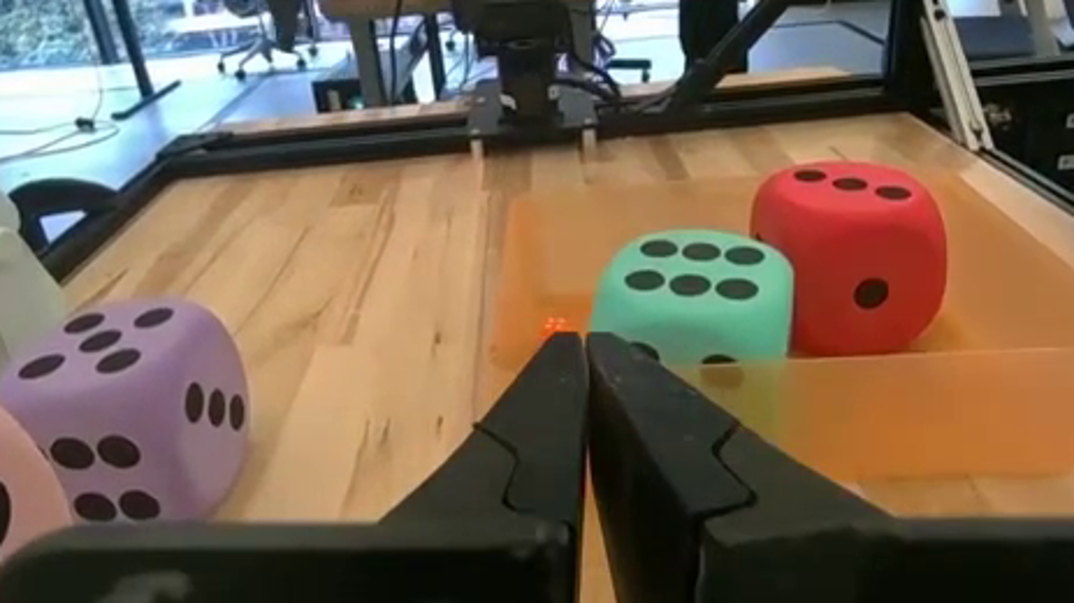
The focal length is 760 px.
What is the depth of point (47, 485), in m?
0.175
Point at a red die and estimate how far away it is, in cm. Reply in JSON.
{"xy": [845, 214], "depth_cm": 35.9}
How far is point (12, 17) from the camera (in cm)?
440.0
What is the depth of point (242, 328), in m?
0.476
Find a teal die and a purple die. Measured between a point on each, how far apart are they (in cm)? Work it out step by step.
Teal die: pixel (694, 293), depth ≈ 30.9 cm
Purple die: pixel (124, 393), depth ≈ 29.2 cm
Difference in the image plane ≈ 22.9 cm
Depth difference = 30.9 - 29.2 = 1.7 cm
Total distance = √(difference in the image plane² + depth difference²) = √(22.9² + 1.7²) = 23.0 cm
